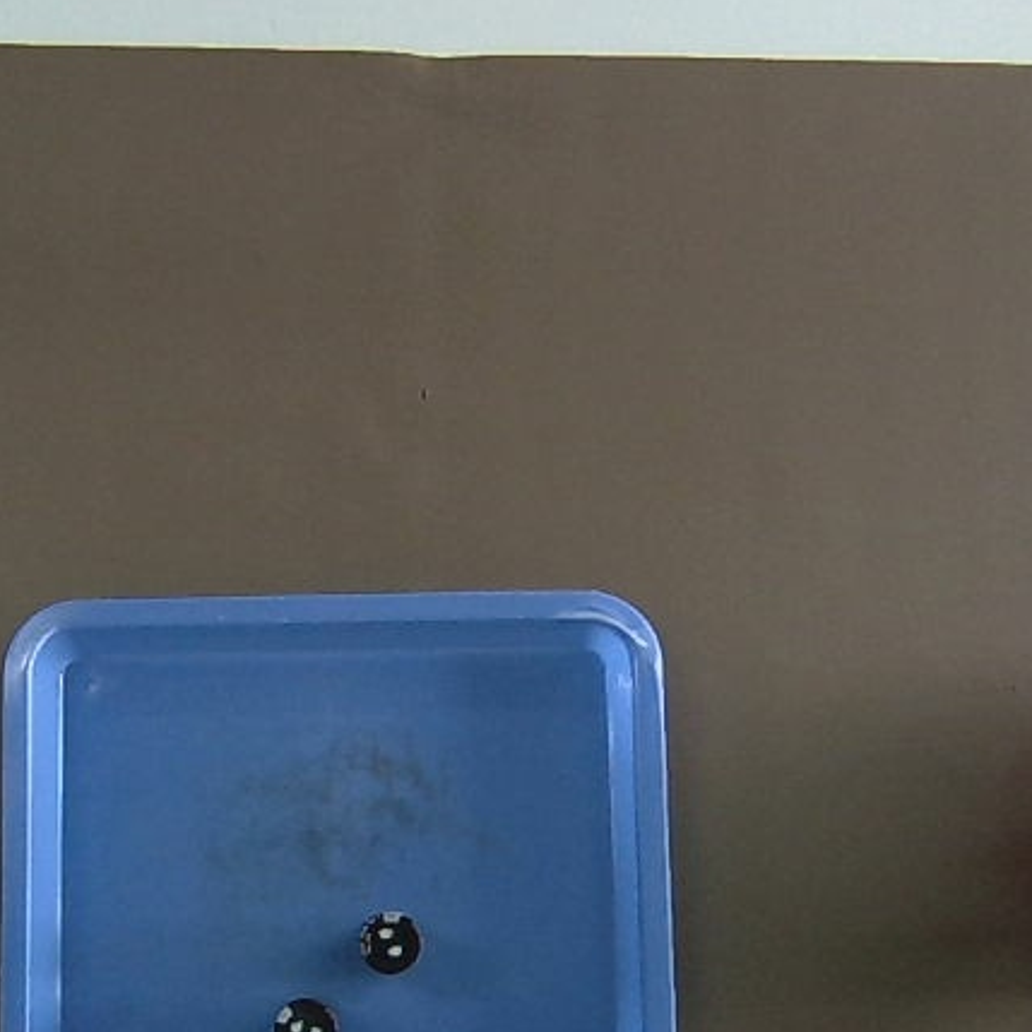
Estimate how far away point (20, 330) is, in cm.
88.3
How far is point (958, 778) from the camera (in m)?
0.85
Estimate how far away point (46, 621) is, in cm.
84.4
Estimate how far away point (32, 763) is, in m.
0.84
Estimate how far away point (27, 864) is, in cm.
82.2
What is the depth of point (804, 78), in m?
0.89
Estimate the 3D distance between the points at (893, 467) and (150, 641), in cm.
40.3
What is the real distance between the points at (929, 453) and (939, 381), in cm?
4.0
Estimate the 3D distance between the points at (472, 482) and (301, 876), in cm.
22.7
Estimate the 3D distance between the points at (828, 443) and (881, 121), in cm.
18.1
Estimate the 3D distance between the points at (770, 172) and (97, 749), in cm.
47.5
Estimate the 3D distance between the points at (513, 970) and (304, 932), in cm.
10.9
